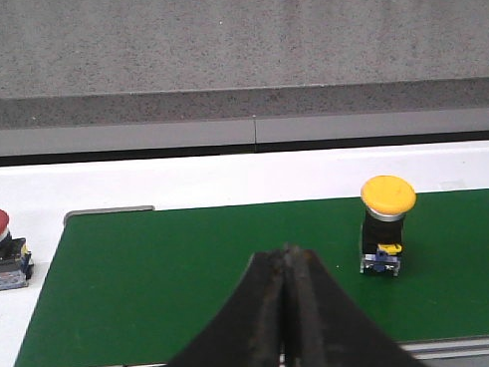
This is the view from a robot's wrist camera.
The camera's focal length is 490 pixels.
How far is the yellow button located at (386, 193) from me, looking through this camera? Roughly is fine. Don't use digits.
thirty-six centimetres
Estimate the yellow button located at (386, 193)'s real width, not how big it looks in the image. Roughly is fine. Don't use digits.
four centimetres
